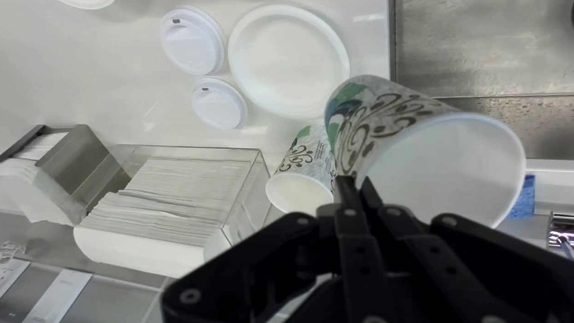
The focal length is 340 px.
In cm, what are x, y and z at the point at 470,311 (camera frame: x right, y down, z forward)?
(4.0, 3.3, 7.2)

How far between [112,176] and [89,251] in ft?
0.619

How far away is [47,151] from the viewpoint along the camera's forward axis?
0.623 meters

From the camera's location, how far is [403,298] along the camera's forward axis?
8.7 centimetres

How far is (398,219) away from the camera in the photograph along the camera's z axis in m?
0.123

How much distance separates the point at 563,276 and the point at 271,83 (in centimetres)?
38.9

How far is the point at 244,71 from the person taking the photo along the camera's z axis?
440mm

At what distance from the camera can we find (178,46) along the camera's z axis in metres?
0.433

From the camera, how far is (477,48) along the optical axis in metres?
0.503

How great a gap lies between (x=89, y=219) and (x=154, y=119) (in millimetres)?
192

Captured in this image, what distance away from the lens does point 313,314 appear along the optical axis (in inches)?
3.23

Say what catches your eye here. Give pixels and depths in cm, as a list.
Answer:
- patterned cup (438,164): 20.0 cm

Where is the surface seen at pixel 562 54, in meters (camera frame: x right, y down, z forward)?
(0.394, -0.153, 0.478)

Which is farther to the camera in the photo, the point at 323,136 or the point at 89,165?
the point at 89,165

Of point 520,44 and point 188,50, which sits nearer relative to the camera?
point 188,50

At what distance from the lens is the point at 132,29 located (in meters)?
0.453

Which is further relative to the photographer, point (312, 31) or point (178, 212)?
point (178, 212)

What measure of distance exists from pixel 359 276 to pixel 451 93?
56.1 cm
